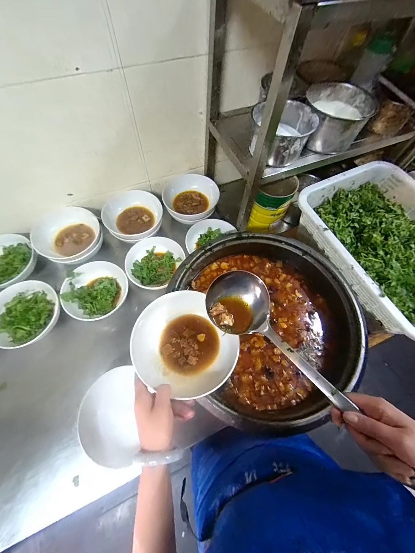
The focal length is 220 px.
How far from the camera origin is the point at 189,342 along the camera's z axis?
44.3 cm

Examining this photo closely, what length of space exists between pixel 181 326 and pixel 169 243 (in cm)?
36.0

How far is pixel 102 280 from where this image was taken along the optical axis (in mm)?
674

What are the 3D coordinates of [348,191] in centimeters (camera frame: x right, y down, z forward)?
(44.7, -26.9, 70.4)

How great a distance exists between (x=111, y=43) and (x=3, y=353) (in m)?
0.803

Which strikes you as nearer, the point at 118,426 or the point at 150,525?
the point at 150,525

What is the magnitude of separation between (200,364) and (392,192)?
80.9 centimetres

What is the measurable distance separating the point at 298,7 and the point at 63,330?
0.861 m

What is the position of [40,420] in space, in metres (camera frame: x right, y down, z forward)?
(-0.422, 0.365, 0.561)

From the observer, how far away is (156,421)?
31.8 centimetres

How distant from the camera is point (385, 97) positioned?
2.025 ft

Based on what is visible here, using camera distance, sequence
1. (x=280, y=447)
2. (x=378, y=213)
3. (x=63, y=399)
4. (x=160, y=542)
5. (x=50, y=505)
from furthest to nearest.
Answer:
(x=378, y=213) > (x=63, y=399) > (x=50, y=505) > (x=280, y=447) > (x=160, y=542)

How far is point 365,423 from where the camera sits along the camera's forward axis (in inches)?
10.90

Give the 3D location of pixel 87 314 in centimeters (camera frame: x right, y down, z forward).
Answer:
(-33.9, 10.9, 62.9)

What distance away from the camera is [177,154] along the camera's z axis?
72.0cm

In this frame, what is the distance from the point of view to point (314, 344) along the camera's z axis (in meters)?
0.533

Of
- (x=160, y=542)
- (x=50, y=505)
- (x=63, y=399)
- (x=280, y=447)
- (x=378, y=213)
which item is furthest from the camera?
(x=378, y=213)

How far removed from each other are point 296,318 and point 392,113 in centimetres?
61.7

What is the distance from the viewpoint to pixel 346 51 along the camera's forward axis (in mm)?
621

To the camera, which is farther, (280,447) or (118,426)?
(118,426)

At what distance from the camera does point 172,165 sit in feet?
2.438

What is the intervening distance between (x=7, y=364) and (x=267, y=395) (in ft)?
2.278

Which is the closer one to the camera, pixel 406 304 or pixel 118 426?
pixel 118 426
